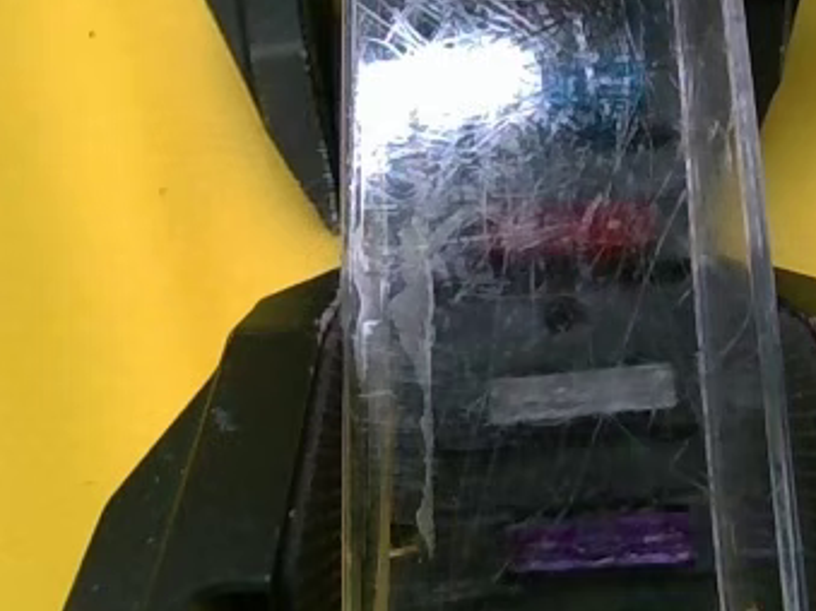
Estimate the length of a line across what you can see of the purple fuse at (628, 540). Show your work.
Actual size ≈ 1.6 cm
Edges: (512, 547), (692, 537)
Apparent size = sqrt((692 - 512)^2 + (547 - 537)^2) = 180 px
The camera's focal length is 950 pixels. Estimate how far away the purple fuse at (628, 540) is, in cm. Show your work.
Depth = focal length * actual size / apparent size = 950 * 1.6 / 180 = 8.4 cm
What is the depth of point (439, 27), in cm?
9.5
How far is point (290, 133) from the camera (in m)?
0.12
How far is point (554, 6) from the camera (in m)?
0.10
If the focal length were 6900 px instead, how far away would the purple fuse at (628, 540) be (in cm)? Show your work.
Depth = focal length * actual size / apparent size = 6900 * 1.6 / 180 = 61.3 cm
